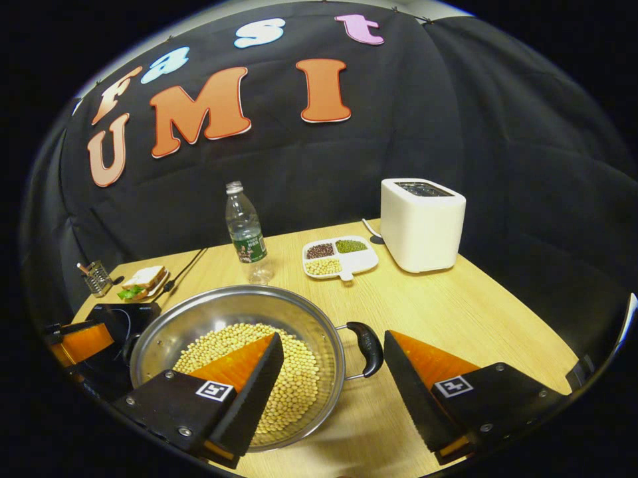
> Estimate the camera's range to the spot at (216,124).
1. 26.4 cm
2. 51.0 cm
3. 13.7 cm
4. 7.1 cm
2.
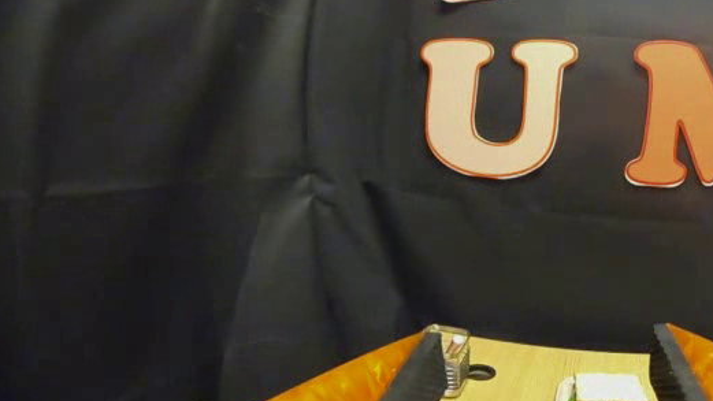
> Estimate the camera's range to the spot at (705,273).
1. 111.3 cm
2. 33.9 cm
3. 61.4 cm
3.
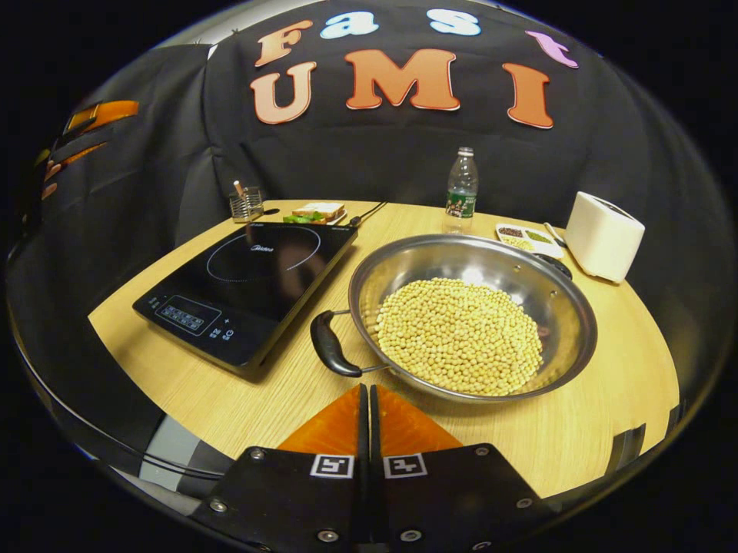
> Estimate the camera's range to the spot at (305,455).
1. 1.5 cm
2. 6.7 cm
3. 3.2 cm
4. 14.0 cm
2.
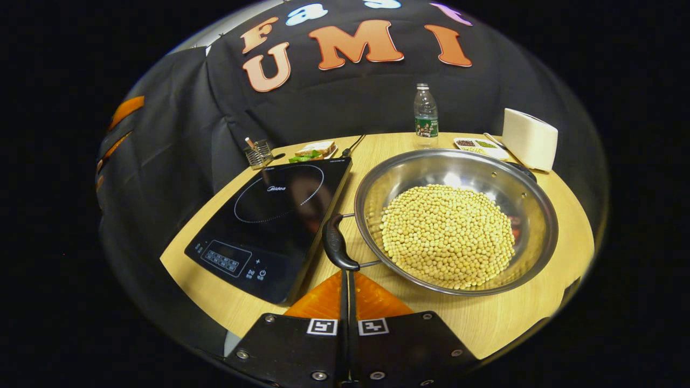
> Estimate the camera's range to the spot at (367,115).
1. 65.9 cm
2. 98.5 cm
1.
